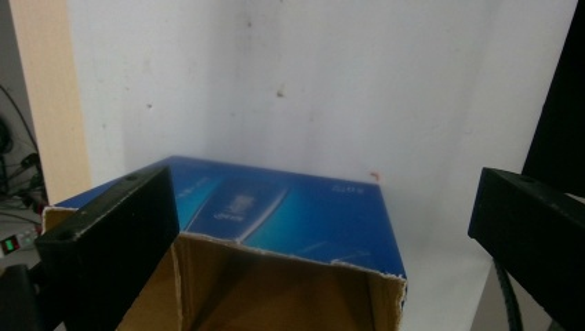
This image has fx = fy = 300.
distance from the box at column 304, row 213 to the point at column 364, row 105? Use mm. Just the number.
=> 136
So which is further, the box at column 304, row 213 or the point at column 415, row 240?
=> point at column 415, row 240
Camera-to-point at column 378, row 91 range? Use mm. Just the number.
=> 302
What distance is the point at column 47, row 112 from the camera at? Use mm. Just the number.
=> 388
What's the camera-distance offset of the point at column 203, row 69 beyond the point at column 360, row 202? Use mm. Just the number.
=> 45
